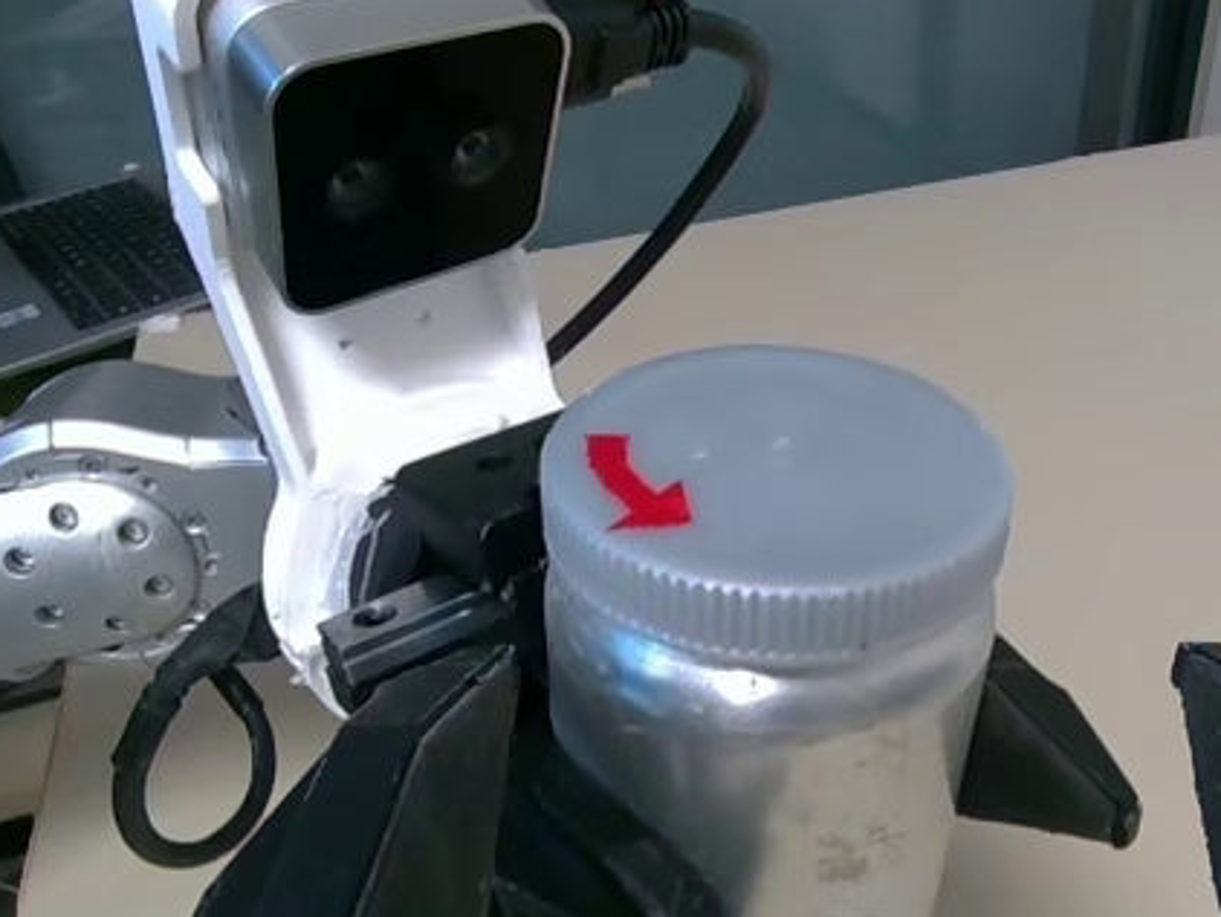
The grey cap is roughly 5 centimetres across.
